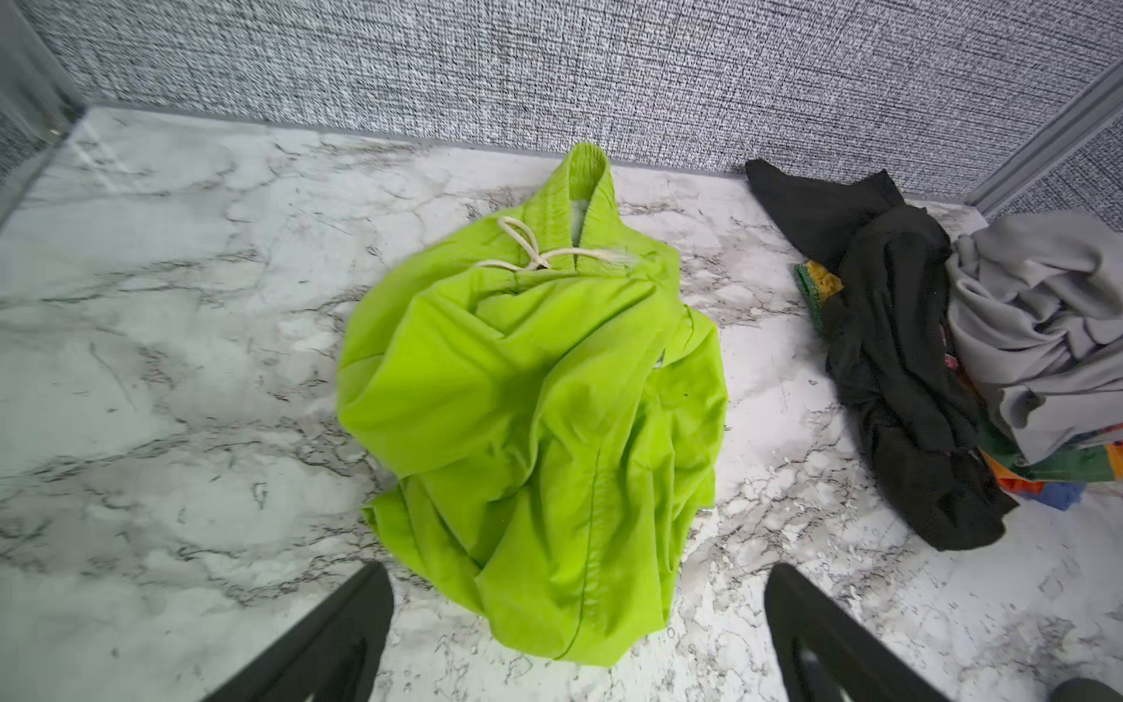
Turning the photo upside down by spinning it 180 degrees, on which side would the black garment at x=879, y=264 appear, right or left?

left

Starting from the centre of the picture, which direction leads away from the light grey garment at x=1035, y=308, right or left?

left

